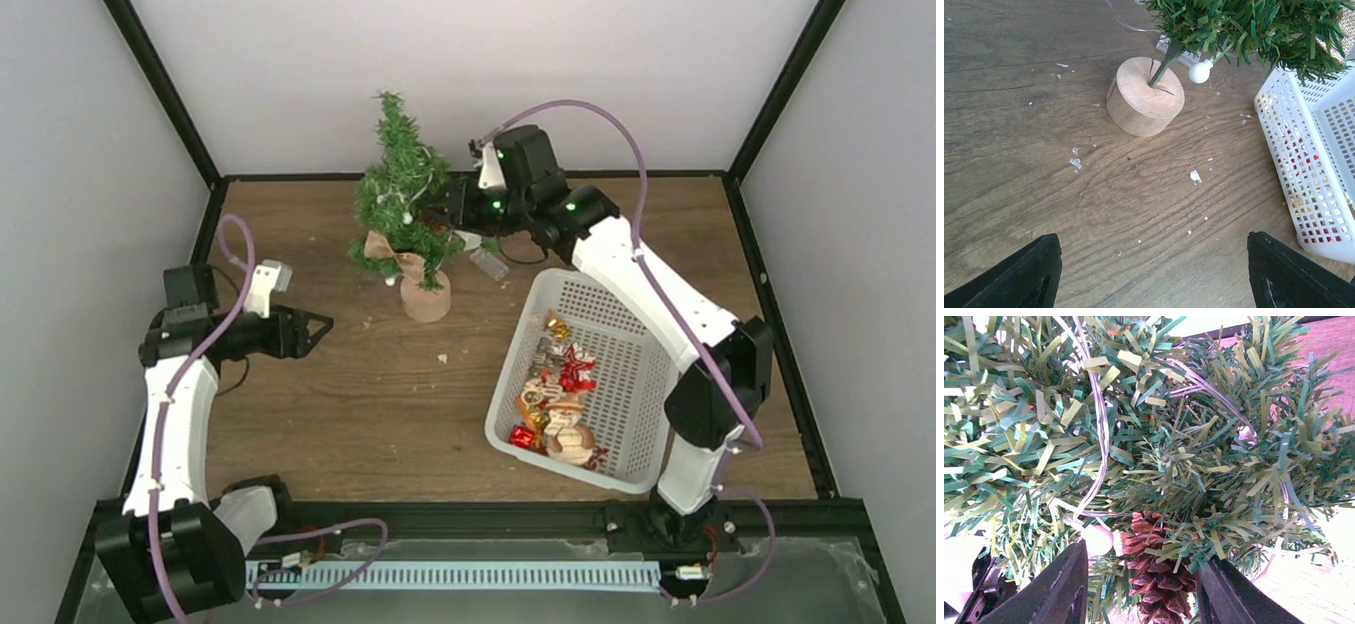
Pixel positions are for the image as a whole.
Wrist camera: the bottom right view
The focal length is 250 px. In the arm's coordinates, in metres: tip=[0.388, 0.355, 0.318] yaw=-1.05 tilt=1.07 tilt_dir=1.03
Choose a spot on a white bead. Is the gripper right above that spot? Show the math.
White bead: pixel (1097, 538)
Spot straight below the gripper: (1315, 578)
Error right in the image ≈ -0.039 m
Error up in the image ≈ 0.013 m
Image right, in the arm's axes = (cos(yaw), sin(yaw)) = (cos(-1.05), sin(-1.05)) = (0.498, -0.867)
Image up, in the arm's axes = (-sin(yaw), cos(yaw)) = (0.867, 0.498)
Move = error right * image right + error up * image up = -0.039 * (0.498, -0.867) + 0.013 * (0.867, 0.498) = (-0.008, 0.040) m
Goal = tip + move = (0.388, 0.355) + (-0.008, 0.040) = (0.380, 0.395) m
Distance to move = sqrt((-0.008)^2 + 0.040^2) = 0.041 m
Lined up (within 0.02 m)? 0.041 >= 0.02, so no
